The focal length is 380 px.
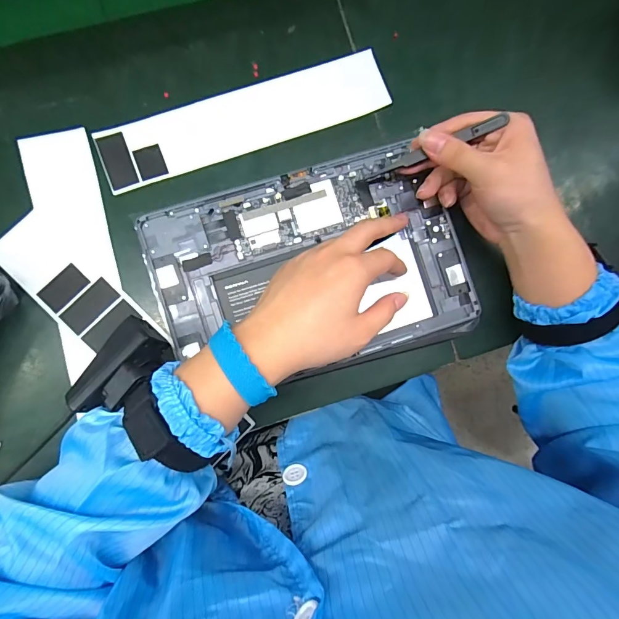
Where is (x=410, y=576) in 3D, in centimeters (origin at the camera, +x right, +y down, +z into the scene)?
(5.2, 13.6, 19.1)

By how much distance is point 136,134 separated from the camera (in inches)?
13.42

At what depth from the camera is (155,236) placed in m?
0.31

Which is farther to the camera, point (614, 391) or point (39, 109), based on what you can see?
point (39, 109)

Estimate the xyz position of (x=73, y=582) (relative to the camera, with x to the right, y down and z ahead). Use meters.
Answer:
(-0.142, 0.164, 0.226)

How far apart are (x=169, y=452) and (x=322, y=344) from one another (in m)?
0.12

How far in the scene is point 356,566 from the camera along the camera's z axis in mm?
201

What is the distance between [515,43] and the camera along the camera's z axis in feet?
1.20

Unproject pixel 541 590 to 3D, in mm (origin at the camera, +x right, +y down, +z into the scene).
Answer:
(108, 131, 175)

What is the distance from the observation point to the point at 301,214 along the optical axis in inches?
12.69

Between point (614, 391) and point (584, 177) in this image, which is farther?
point (584, 177)

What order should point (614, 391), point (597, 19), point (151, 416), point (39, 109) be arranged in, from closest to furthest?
1. point (151, 416)
2. point (614, 391)
3. point (39, 109)
4. point (597, 19)

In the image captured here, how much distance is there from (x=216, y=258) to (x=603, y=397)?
0.33 meters

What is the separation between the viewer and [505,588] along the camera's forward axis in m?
0.18

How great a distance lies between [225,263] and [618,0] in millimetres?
459

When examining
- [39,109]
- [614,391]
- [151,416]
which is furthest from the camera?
[39,109]

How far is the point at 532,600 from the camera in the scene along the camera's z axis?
17.2cm

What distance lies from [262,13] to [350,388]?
0.36 metres

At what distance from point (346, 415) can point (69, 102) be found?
15.12 inches

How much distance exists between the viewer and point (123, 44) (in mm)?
334

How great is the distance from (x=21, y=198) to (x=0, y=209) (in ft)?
0.06

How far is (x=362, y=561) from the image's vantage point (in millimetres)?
203
